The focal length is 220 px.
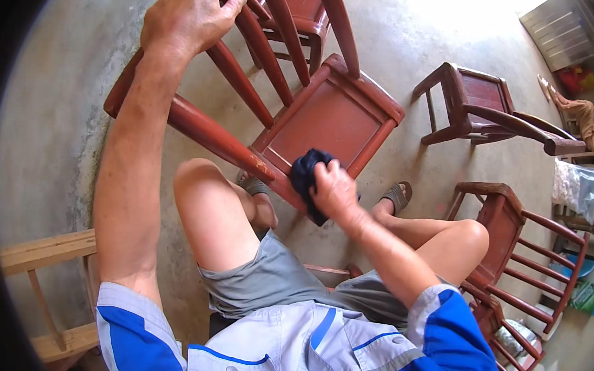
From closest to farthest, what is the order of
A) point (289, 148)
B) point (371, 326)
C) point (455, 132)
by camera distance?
point (371, 326) → point (289, 148) → point (455, 132)

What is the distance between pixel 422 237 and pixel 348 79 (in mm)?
443

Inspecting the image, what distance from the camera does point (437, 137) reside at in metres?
0.679

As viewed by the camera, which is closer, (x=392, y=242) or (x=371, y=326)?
(x=371, y=326)

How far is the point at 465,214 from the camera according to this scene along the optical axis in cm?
79.4

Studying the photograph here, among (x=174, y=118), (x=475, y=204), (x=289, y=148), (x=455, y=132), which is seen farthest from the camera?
(x=475, y=204)

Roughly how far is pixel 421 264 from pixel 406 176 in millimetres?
572

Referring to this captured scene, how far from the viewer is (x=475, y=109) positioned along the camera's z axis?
1.482 feet

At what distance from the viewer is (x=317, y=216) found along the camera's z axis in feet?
1.647

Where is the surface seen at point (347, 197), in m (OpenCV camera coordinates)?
(0.100, 0.024, 0.421)

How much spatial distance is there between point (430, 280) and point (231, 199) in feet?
1.270

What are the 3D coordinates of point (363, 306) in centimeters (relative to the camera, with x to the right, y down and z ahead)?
(13.5, 25.8, 38.9)

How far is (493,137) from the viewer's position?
2.179 ft

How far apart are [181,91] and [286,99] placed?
0.655 meters

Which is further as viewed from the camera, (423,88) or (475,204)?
(475,204)

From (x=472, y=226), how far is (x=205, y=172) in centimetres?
54.6

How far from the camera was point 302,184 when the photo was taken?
0.475m

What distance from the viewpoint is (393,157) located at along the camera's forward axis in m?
0.800

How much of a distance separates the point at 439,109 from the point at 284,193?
822 mm

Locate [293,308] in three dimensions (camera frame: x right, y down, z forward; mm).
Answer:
(-11, 197, 308)

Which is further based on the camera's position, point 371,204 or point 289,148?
point 371,204

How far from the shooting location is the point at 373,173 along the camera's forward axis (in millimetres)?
806

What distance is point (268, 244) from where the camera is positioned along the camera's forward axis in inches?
18.15
